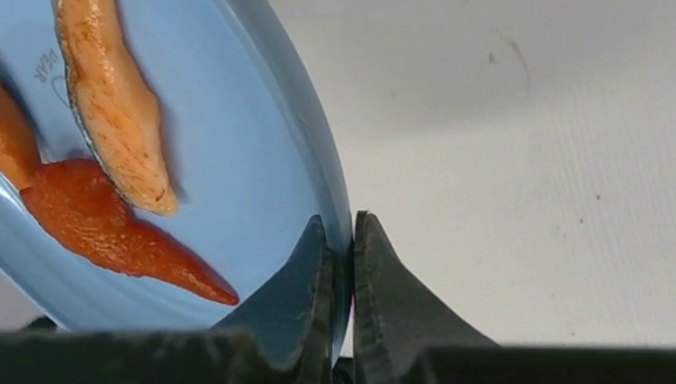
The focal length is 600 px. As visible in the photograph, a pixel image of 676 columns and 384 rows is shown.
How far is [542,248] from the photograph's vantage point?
15.04 inches

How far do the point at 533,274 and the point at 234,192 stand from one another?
0.282 m

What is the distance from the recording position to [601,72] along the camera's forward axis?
309 millimetres

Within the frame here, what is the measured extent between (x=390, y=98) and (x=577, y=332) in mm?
198

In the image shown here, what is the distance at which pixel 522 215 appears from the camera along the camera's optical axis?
0.380 metres

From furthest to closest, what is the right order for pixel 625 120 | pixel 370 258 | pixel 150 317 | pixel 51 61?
pixel 625 120 → pixel 150 317 → pixel 51 61 → pixel 370 258

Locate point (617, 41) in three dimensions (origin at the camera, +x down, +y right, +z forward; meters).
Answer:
(-0.077, 0.144, 0.297)

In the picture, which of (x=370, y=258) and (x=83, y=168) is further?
(x=83, y=168)

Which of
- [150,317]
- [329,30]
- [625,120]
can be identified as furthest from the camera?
[329,30]

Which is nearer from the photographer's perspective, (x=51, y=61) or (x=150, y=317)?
(x=51, y=61)

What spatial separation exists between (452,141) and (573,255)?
104mm

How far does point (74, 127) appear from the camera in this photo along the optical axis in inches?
7.31

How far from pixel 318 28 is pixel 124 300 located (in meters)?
0.253

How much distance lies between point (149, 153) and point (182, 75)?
30 millimetres

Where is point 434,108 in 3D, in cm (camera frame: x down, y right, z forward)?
(-5.5, 6.3, 38.5)

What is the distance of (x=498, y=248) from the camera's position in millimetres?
404

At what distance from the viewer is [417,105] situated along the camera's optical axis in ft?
1.286

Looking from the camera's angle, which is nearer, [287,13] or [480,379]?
[480,379]

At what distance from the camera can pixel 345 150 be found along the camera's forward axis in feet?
1.477

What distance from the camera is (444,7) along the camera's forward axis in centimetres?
34.8

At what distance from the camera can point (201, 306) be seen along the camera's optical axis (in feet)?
0.687

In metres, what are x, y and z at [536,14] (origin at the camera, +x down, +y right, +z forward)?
(-0.097, 0.109, 0.316)

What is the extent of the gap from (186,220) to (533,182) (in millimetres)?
244
